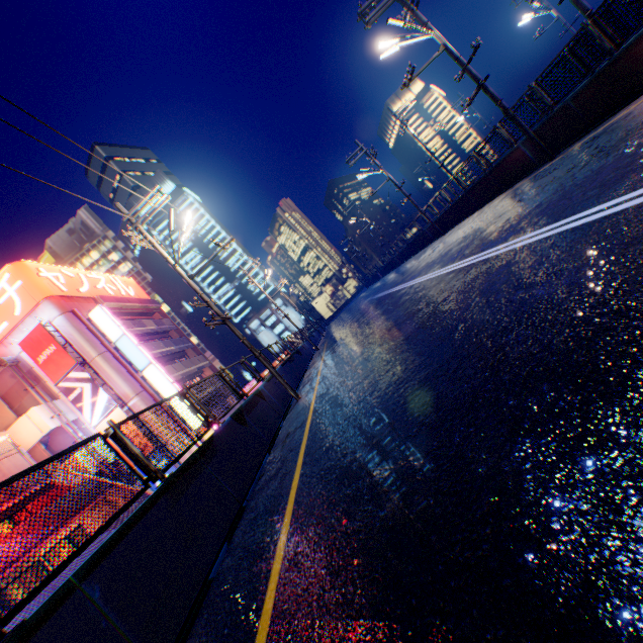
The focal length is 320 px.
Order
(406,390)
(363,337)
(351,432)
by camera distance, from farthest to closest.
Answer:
1. (363,337)
2. (351,432)
3. (406,390)

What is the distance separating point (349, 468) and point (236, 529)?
8.91ft

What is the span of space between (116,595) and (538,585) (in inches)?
158

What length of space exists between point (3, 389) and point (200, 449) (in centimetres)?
3158

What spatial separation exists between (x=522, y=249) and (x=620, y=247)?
268 cm

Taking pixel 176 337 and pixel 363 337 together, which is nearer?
pixel 363 337

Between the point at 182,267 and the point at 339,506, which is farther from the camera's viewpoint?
the point at 182,267

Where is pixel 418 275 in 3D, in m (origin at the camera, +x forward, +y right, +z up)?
(15.48, 4.62, 2.19)

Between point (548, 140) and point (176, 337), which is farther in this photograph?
point (176, 337)

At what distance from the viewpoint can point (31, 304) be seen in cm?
2622

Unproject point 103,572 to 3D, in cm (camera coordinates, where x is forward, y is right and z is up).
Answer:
(342, -231, -266)

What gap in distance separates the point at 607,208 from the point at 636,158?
173cm

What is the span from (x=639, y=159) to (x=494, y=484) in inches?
232

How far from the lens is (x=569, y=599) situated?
130 cm

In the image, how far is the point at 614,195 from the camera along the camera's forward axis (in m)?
4.51

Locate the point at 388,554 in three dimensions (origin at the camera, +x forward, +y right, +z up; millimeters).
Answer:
(2237, 466, -1612)

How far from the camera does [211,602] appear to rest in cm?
373

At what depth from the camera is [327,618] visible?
2.19m

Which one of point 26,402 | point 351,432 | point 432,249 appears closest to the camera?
point 351,432

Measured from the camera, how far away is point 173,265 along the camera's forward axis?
11.9 m

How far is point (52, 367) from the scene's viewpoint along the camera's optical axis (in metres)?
25.5

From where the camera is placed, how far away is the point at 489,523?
184cm

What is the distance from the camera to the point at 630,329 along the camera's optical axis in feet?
7.34
